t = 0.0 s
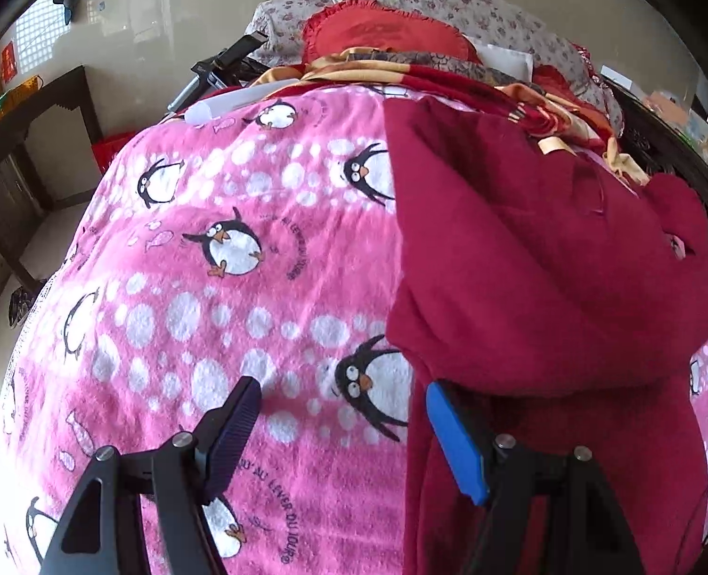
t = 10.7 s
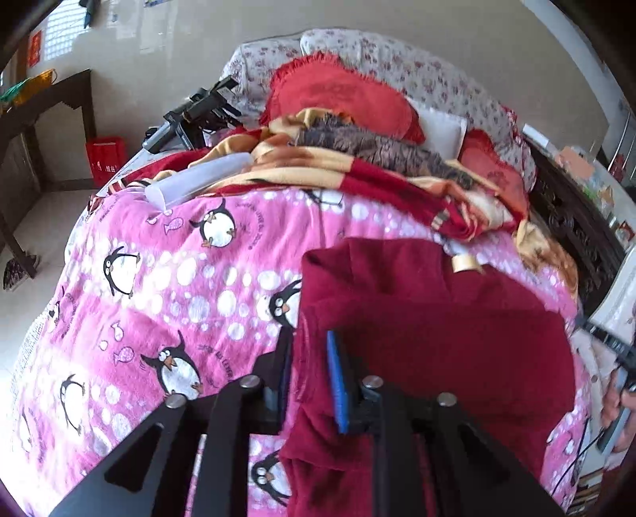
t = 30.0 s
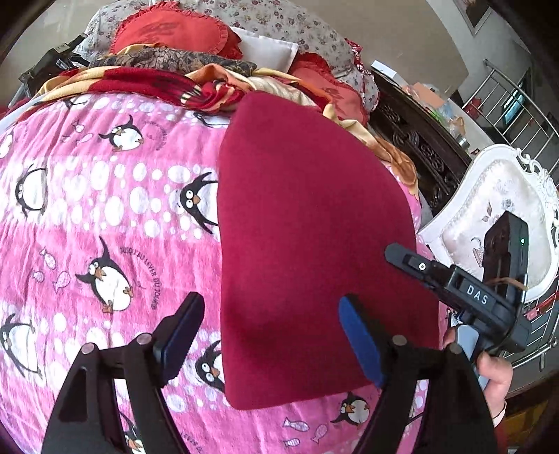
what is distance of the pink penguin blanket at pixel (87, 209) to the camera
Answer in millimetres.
129mm
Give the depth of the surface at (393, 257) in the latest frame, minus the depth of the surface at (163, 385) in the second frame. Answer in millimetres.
26mm
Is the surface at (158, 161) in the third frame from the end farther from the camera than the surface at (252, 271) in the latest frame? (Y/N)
Y
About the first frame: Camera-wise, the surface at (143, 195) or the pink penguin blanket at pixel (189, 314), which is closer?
The pink penguin blanket at pixel (189, 314)
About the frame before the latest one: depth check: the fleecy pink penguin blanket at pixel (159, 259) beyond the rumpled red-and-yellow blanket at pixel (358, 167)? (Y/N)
N
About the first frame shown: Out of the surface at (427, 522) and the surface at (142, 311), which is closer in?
The surface at (427, 522)
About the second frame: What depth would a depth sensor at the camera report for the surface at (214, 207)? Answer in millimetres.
220mm
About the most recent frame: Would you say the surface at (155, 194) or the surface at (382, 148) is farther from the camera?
The surface at (382, 148)
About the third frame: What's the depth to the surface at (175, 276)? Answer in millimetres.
157mm
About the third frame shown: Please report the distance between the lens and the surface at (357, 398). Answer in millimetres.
158mm
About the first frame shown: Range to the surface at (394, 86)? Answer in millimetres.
239mm
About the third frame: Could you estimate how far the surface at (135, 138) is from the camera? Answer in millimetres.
158mm
